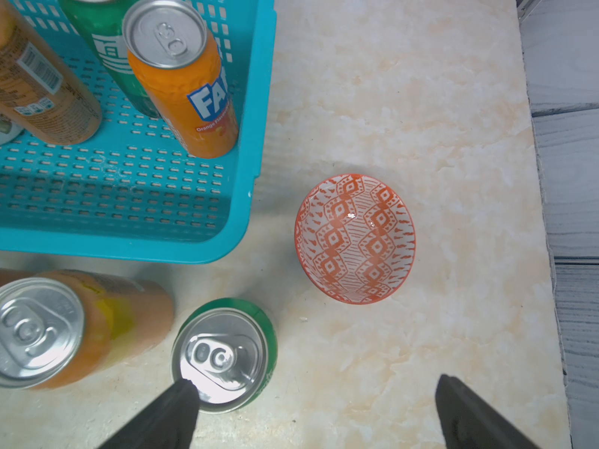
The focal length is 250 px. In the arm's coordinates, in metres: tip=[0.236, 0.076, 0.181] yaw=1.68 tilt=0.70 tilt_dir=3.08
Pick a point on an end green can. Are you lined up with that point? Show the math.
End green can: pixel (224, 351)
Going straight down, the gripper lands at: (296, 329)
Gap right in the picture: about -0.048 m
Gap up in the picture: about 0.000 m
Picture right, in the arm's axes = (cos(yaw), sin(yaw)) = (cos(1.68), sin(1.68)) = (-0.109, 0.994)
Picture up, in the arm's axes = (-sin(yaw), cos(yaw)) = (-0.994, -0.109)
Move = gap right * picture right + gap up * picture up = -0.048 * (-0.109, 0.994) + 0.000 * (-0.994, -0.109) = (0.005, -0.048) m
Goal = tip + move = (0.236, 0.076) + (0.005, -0.048) = (0.241, 0.028) m
Distance to move = sqrt(0.005^2 + (-0.048)^2) = 0.048 m
Lined up (within 0.02 m)? 0.048 >= 0.02, so no
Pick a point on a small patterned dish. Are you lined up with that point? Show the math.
Small patterned dish: pixel (354, 237)
Going straight down, the gripper lands at: (296, 329)
Gap right in the picture: about 0.060 m
Gap up in the picture: about 0.091 m
Picture right, in the arm's axes = (cos(yaw), sin(yaw)) = (cos(1.68), sin(1.68)) = (-0.109, 0.994)
Picture up, in the arm's axes = (-sin(yaw), cos(yaw)) = (-0.994, -0.109)
Move = gap right * picture right + gap up * picture up = 0.060 * (-0.109, 0.994) + 0.091 * (-0.994, -0.109) = (-0.097, 0.050) m
Goal = tip + move = (0.236, 0.076) + (-0.097, 0.050) = (0.139, 0.126) m
Distance to move = sqrt((-0.097)^2 + 0.050^2) = 0.109 m
Lined up (within 0.02 m)? 0.109 >= 0.02, so no
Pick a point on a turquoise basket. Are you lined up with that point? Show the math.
Turquoise basket: pixel (117, 197)
Going straight down, the gripper lands at: (296, 329)
Gap right in the picture: about -0.188 m
Gap up in the picture: about 0.122 m
Picture right, in the arm's axes = (cos(yaw), sin(yaw)) = (cos(1.68), sin(1.68)) = (-0.109, 0.994)
Picture up, in the arm's axes = (-sin(yaw), cos(yaw)) = (-0.994, -0.109)
Move = gap right * picture right + gap up * picture up = -0.188 * (-0.109, 0.994) + 0.122 * (-0.994, -0.109) = (-0.101, -0.200) m
Goal = tip + move = (0.236, 0.076) + (-0.101, -0.200) = (0.135, -0.124) m
Distance to move = sqrt((-0.101)^2 + (-0.200)^2) = 0.224 m
Lined up (within 0.02 m)? 0.224 >= 0.02, so no
